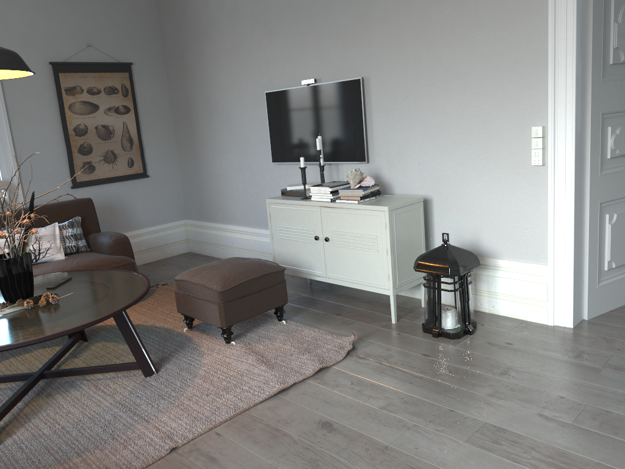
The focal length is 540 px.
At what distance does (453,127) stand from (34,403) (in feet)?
9.39

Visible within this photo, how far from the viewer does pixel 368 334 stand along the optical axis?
331cm

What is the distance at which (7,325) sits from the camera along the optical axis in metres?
2.57

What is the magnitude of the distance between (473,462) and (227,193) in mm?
3776

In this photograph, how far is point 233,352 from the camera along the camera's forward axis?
125 inches

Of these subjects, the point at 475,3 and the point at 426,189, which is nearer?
the point at 475,3

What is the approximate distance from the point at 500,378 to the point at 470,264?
703 mm

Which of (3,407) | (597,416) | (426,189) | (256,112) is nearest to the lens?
(597,416)

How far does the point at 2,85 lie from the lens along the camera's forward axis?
459 centimetres

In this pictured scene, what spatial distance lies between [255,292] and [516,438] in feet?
5.65

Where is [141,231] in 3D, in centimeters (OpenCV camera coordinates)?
(-176, 1, 558)

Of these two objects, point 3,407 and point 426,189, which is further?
point 426,189

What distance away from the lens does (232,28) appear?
4.75 metres

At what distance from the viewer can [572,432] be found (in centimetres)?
217

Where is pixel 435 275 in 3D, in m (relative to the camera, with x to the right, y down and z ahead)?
(0.70, 0.25, 3.09)

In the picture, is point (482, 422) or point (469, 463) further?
point (482, 422)

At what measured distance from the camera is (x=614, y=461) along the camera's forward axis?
1979 mm

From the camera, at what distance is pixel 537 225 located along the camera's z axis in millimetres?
3181

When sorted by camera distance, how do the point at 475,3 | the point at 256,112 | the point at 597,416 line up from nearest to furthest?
the point at 597,416 < the point at 475,3 < the point at 256,112

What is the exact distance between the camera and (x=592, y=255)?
3.17m

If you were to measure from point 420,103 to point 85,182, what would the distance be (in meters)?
3.27

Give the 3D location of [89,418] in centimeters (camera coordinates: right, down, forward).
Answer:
(-107, 90, 259)

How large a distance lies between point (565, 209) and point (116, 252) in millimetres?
3188
